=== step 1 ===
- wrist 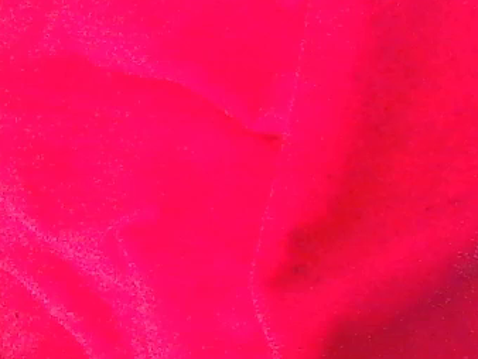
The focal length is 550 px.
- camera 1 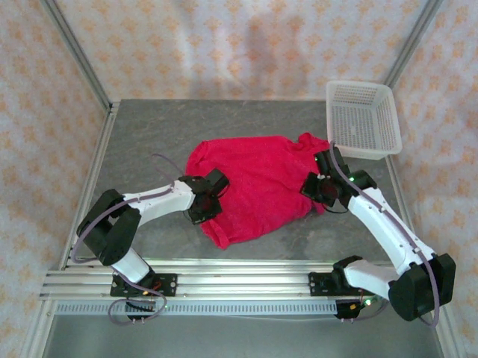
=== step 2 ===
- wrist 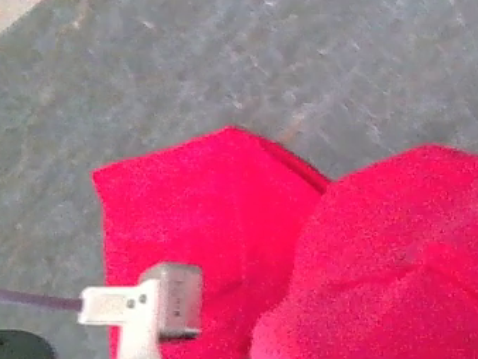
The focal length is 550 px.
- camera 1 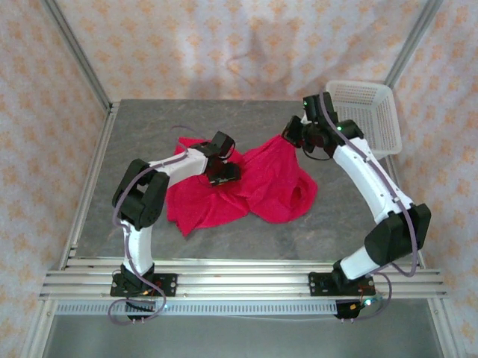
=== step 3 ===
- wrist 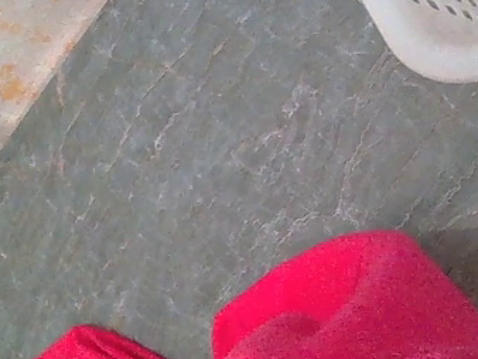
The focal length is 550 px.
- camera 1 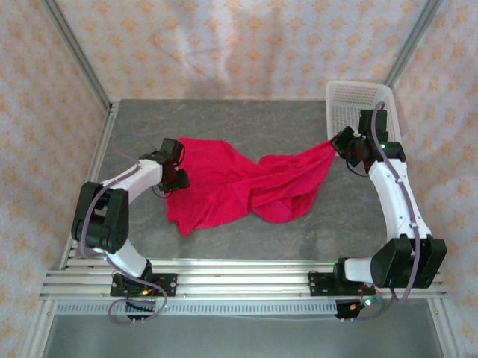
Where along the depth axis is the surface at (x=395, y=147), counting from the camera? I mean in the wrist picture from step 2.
~0.346 meters
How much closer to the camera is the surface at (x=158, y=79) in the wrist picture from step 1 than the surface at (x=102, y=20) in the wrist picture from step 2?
0.334 meters
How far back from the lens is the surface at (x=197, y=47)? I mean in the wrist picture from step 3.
~0.439 meters
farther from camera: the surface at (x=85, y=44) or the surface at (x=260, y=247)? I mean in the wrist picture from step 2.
the surface at (x=85, y=44)
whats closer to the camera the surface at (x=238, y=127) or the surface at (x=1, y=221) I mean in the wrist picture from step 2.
the surface at (x=238, y=127)
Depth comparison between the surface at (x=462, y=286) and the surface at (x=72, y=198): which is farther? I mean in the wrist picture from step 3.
the surface at (x=72, y=198)
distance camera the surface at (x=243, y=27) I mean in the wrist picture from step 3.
~0.408 meters
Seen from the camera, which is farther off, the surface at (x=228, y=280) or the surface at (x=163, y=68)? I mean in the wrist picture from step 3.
the surface at (x=163, y=68)
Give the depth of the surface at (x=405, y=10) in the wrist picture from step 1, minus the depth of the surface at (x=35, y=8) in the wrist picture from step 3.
-0.333 meters
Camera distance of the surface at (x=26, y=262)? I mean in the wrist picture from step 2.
~0.635 meters
